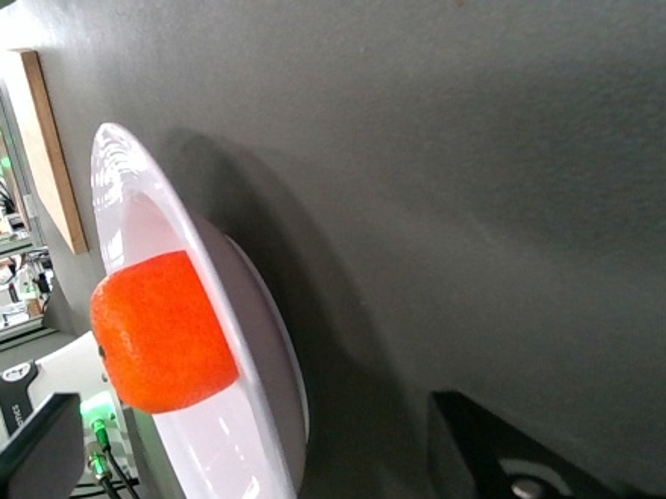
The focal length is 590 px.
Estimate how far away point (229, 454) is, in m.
0.284
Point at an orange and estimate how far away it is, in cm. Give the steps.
Position in the image: (167, 358)
Opposite edges: (130, 267), (186, 405)
Size in pixels = √((186 − 130)² + (405 − 267)²) = 149 px
Real size ≈ 5.5 cm
Depth = focal length × real size ÷ size in pixels = 590 × 5.5 ÷ 149 = 21.8 cm
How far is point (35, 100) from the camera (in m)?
0.632
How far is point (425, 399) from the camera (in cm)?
15.3
